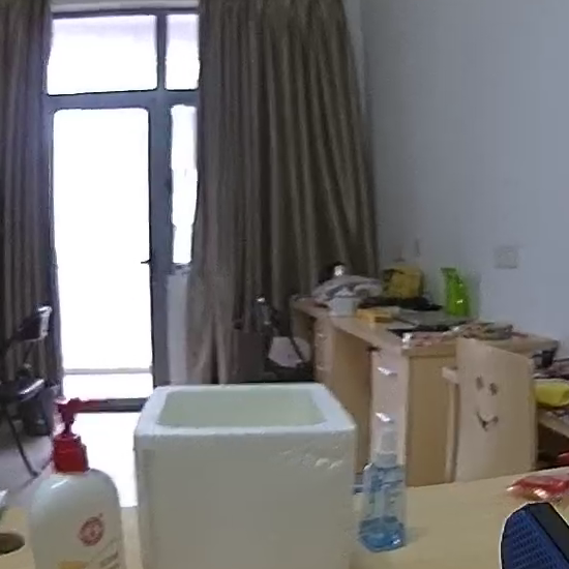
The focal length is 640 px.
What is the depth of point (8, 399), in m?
2.831
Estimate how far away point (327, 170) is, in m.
3.787
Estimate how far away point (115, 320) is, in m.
3.957
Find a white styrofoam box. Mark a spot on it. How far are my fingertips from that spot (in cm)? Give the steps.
Where the fingertips would meet: at (234, 488), depth ~ 13.1 cm
White styrofoam box: at (245, 472), depth ~ 47.1 cm
Forward = object depth - fingertip depth = 47.1 - 13.1 = 34.0 cm
Right of the fingertips ~ 0.8 cm
Down from the fingertips ~ 7.8 cm
Total distance = sqrt(forward**2 + right**2 + down**2) = sqrt(34.0**2 + 0.8**2 + 7.8**2) = 34.9 cm
